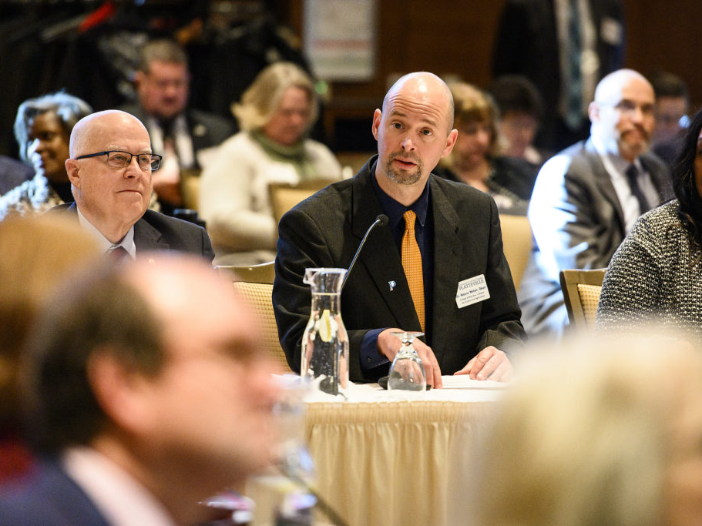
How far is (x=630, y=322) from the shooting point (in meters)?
5.78

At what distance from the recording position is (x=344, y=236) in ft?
18.4

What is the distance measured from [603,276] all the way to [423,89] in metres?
0.98

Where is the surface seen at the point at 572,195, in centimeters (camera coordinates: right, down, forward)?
(98, -30, 864)

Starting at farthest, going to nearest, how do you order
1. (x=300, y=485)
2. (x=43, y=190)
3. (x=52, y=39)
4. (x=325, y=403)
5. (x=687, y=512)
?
(x=52, y=39), (x=43, y=190), (x=325, y=403), (x=300, y=485), (x=687, y=512)

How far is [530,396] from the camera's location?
1629 mm

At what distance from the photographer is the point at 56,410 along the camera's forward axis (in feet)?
5.89

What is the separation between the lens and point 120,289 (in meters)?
1.80

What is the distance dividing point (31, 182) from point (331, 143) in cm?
696

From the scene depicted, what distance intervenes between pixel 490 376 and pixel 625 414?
11.8 feet

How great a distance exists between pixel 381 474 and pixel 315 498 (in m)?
1.75

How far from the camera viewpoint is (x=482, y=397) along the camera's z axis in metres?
4.61

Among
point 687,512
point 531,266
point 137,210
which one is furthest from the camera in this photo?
point 531,266

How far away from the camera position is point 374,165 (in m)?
5.96

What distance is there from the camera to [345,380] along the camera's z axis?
15.0 ft

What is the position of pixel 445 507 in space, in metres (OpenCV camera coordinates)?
(0.22, 0.56, 4.51)

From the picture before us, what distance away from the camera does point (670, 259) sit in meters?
5.88

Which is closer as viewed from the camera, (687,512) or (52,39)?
(687,512)

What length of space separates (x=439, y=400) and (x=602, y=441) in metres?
2.92

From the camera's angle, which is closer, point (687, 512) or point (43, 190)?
point (687, 512)

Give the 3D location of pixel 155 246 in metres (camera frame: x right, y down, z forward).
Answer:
(-0.58, -0.05, 5.83)

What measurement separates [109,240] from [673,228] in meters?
1.71
